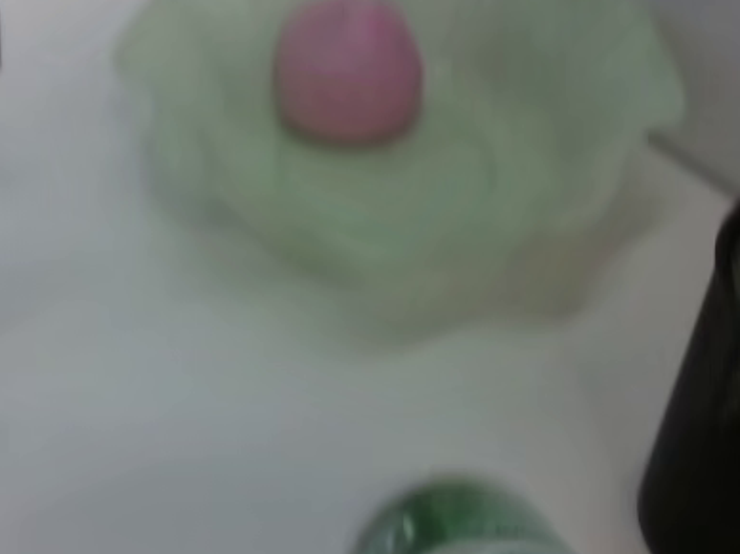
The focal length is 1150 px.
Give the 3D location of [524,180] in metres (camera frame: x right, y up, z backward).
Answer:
(0.063, 0.039, -0.478)

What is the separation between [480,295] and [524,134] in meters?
0.093

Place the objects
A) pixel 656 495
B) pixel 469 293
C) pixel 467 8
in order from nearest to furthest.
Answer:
pixel 656 495 < pixel 469 293 < pixel 467 8

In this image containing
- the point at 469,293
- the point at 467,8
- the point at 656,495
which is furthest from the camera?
the point at 467,8

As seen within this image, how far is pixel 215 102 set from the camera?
483 millimetres

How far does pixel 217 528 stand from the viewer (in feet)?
1.166

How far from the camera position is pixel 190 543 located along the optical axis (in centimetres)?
35.1

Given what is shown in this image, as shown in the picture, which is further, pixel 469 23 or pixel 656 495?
pixel 469 23

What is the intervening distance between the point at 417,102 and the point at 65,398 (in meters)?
0.204

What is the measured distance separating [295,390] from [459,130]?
0.161 meters

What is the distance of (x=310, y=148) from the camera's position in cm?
48.9

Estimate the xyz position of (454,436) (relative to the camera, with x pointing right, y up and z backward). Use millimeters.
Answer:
(28, -53, -387)

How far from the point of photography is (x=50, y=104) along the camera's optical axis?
0.511m

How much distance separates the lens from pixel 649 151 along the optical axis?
1.664 feet

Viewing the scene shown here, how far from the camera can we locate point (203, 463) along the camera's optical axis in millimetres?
373

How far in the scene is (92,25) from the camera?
1.832 ft

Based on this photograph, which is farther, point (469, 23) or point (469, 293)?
point (469, 23)

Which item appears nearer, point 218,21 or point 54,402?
point 54,402

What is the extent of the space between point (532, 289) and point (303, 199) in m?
0.099

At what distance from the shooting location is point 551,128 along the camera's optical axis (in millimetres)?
491

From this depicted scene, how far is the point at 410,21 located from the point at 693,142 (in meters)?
0.134

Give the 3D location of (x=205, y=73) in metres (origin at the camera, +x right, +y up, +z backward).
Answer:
(-0.069, 0.085, -0.481)

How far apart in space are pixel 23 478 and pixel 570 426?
180mm
